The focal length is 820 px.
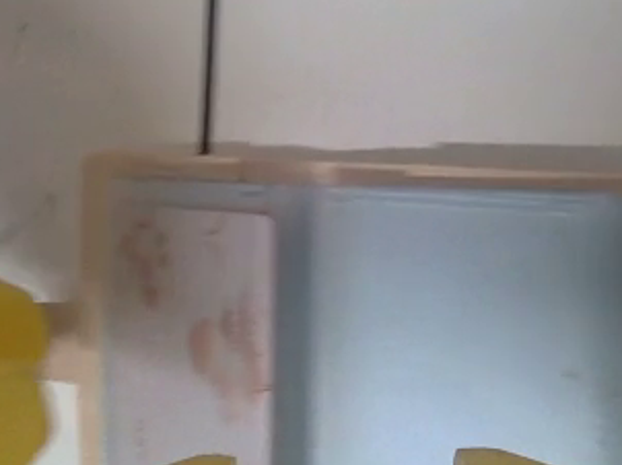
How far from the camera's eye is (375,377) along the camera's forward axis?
0.15m

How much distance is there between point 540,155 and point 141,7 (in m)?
0.11

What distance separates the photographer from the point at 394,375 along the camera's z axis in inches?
5.67

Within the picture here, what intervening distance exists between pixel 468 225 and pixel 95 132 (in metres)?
0.12

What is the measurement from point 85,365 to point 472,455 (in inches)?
5.70

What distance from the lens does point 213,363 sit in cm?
17.5

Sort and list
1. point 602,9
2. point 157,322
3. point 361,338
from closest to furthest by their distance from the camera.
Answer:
point 602,9 → point 361,338 → point 157,322

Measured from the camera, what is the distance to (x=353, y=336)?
0.489 feet

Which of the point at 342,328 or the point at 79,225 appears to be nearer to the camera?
the point at 342,328

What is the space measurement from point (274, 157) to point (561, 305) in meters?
0.07

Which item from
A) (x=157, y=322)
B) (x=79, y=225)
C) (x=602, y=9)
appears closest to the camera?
(x=602, y=9)

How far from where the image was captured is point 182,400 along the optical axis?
182mm

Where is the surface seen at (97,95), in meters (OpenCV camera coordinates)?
(-0.055, -0.035, 0.210)

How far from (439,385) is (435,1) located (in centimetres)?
6.7

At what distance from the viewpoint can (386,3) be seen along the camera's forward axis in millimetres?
150

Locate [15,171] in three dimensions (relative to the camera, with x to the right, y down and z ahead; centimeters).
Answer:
(-8.6, -1.8, 23.7)

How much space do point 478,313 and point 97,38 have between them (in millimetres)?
129

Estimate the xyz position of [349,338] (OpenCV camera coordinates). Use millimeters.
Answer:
(7, 19, 150)

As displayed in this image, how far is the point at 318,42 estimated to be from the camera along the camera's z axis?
16.1 cm

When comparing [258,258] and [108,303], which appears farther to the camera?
[108,303]

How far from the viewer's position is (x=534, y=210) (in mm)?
127

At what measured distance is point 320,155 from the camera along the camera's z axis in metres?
0.16

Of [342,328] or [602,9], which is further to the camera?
[342,328]
